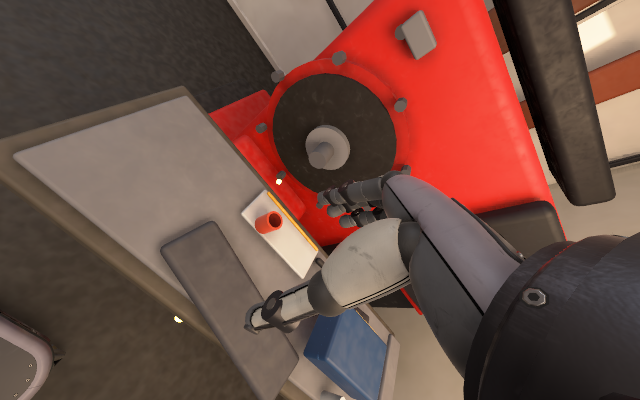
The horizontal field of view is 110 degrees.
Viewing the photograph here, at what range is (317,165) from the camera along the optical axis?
0.843 m

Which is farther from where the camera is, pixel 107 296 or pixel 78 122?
pixel 107 296

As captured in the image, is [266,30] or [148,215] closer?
[148,215]

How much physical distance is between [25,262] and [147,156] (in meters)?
0.913

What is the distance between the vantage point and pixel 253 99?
5.104 ft

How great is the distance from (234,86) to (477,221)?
6.455 feet

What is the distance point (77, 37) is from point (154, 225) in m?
1.506

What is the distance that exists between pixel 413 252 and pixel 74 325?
1.425 m

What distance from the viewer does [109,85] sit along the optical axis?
124.9cm

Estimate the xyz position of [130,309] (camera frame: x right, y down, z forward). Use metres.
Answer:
(-0.882, 0.510, 1.054)

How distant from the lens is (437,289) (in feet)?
0.197

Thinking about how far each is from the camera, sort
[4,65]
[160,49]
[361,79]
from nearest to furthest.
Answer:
[361,79]
[4,65]
[160,49]

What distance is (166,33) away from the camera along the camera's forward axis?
1582 millimetres

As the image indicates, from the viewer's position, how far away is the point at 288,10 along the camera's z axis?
6.550 ft

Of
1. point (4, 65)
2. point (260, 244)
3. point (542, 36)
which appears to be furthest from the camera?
point (4, 65)

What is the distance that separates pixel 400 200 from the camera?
0.093m

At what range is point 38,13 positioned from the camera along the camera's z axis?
1.122 m

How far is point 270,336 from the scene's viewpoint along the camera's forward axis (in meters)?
0.561

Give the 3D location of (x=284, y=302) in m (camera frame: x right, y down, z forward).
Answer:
(-0.016, 0.046, 0.101)

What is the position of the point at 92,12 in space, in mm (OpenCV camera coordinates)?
(-1298, -1070, 1292)

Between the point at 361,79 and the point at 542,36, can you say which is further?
the point at 542,36

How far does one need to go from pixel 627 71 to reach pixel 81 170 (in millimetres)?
2464

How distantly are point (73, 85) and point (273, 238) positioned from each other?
1.385 meters
